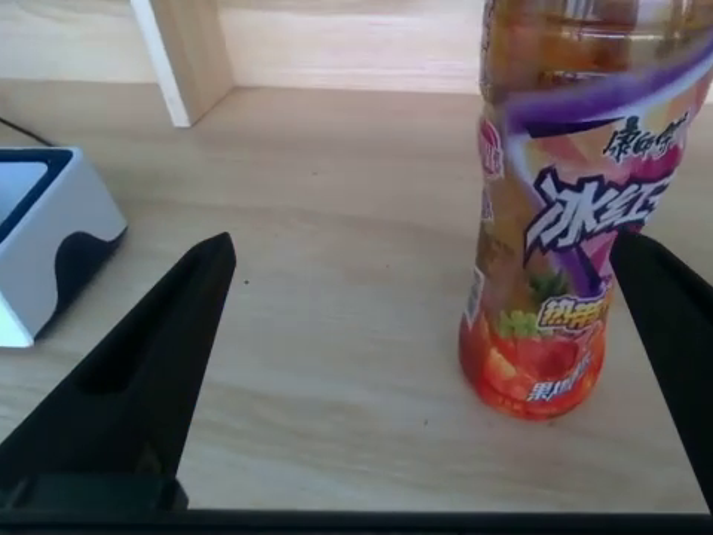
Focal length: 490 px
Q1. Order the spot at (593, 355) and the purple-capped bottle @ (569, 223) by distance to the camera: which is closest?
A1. The purple-capped bottle @ (569, 223) is nearer.

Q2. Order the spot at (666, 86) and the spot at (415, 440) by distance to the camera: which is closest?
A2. The spot at (666, 86) is nearer.

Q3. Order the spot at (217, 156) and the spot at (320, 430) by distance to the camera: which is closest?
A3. The spot at (320, 430) is nearer.

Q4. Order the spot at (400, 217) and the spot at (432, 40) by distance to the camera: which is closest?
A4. The spot at (400, 217) is nearer.

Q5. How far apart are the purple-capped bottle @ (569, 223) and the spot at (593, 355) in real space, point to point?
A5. I get 8.0cm.

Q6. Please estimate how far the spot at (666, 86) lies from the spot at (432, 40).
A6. ~37.0cm

